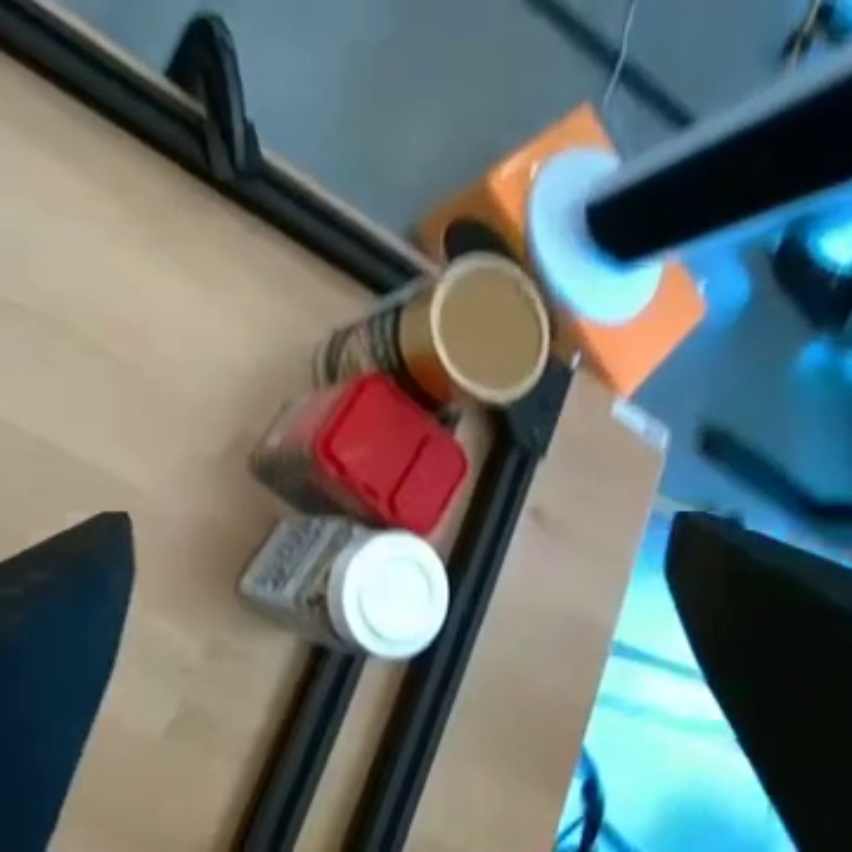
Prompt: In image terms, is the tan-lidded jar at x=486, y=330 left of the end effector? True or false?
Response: False.

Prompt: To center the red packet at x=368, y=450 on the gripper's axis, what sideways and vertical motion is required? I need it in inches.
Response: Right 0.2 inches, down 2.5 inches.

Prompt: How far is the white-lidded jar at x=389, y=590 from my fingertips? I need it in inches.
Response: Approx. 6.8 inches.

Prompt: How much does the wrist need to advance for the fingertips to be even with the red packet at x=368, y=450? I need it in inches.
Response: Approx. 7.5 inches.

